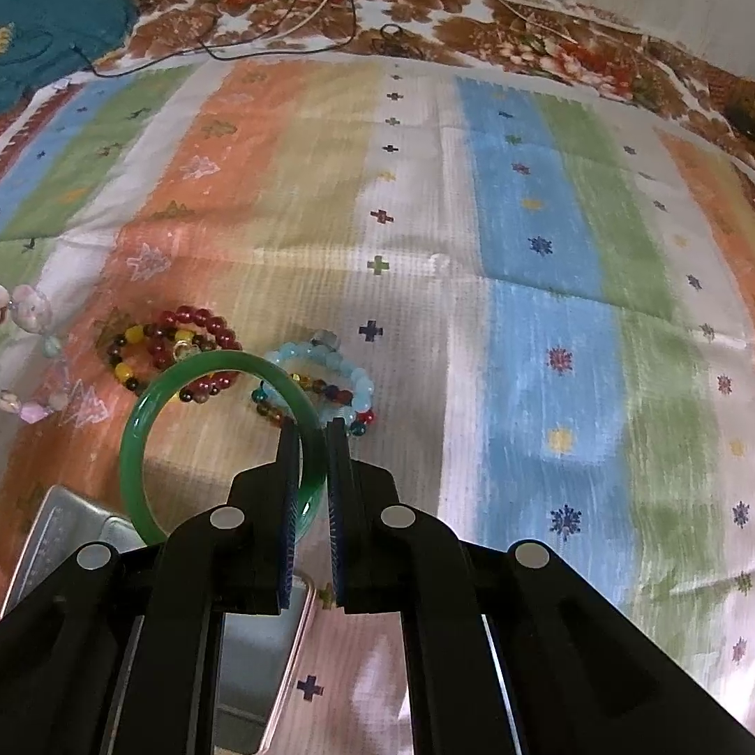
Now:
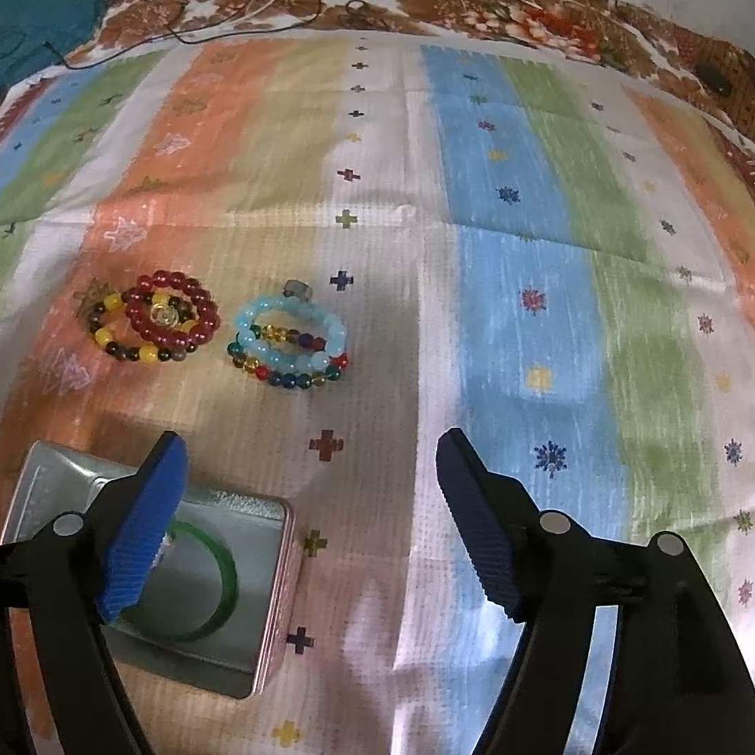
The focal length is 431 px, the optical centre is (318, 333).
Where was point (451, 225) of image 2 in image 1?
[484, 279]
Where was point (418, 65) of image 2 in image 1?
[453, 99]
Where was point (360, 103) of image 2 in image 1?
[394, 138]
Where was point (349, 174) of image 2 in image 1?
[382, 216]
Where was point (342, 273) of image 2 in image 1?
[371, 324]
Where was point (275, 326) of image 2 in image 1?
[302, 375]
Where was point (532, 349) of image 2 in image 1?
[555, 411]
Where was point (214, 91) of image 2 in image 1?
[245, 113]
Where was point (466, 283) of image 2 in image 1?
[495, 341]
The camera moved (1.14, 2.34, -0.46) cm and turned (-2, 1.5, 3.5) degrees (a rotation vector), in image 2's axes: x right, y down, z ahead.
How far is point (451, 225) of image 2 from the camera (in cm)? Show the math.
In image 1: (484, 279)
Lens distortion: too large to triangulate
Depth ~ 30.9 cm
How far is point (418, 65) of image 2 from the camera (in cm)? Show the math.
In image 1: (453, 99)
Lens distortion: too large to triangulate
Depth ~ 46.2 cm
